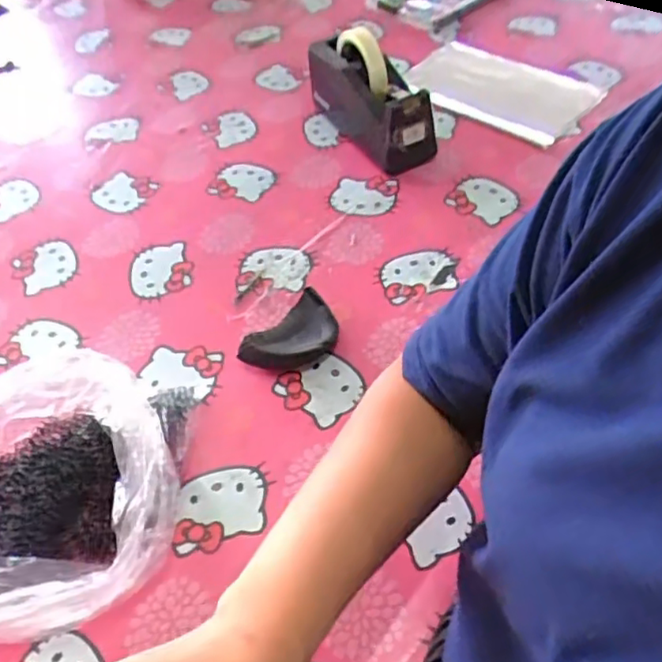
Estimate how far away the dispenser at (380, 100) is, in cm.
81.1
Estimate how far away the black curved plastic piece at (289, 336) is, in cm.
62.5
